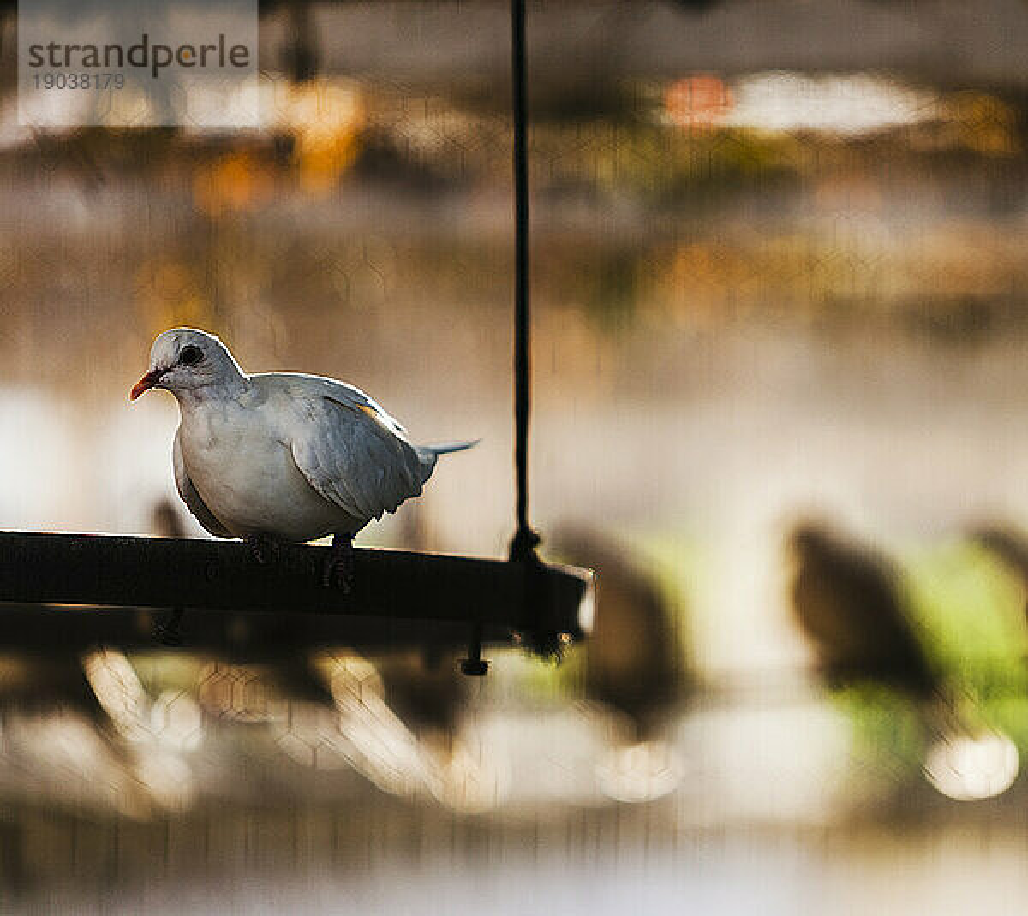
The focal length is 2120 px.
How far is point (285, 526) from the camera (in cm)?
111.9
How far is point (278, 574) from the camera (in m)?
0.92
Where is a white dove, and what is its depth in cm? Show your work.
Position in the image: (283, 451)
Edges: (139, 382), (396, 505)
Size in the image = √((396 − 139)² + (505 − 382)²) = 285 px
Real size ≈ 15.0 cm
Distance from the camera = focal length × real size ÷ size in the image = 2120 × 15.0 ÷ 285 = 111.6 cm
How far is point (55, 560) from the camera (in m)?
0.89
